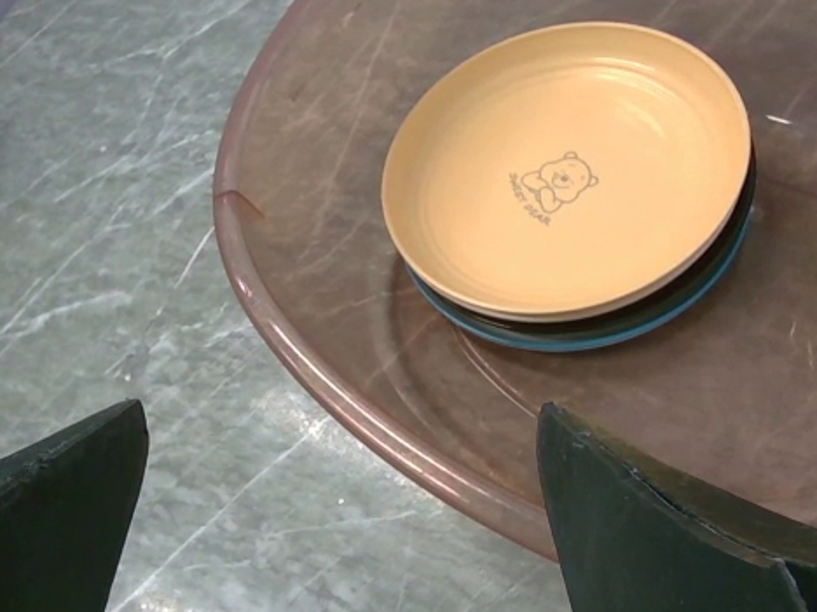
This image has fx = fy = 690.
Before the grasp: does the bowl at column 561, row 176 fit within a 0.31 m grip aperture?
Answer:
Yes
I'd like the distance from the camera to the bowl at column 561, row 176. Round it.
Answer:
0.40 m
